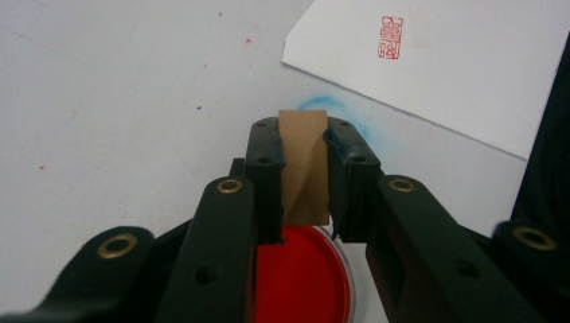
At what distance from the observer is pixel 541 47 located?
17.6 cm

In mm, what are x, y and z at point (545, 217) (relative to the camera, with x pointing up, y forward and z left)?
(-29, 150, -135)

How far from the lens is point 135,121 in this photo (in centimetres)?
18.8

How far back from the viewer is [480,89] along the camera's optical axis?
173mm

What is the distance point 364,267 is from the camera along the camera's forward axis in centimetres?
15.1

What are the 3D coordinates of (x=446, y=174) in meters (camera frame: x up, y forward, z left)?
(-0.007, 0.161, -0.090)

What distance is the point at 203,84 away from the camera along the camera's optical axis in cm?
19.1

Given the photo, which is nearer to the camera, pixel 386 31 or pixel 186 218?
pixel 186 218

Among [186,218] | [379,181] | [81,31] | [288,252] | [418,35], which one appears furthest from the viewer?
[81,31]

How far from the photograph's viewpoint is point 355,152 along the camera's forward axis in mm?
85

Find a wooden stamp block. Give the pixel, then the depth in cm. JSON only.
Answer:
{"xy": [305, 164], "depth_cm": 10.0}

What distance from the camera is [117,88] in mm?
196

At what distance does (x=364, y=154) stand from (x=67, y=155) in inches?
7.51

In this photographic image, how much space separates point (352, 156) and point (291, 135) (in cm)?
2.6

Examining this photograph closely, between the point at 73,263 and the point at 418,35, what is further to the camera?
the point at 418,35

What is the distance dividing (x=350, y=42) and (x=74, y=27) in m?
0.202

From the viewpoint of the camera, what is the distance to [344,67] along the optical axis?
18.5 cm

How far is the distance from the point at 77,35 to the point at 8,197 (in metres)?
0.121
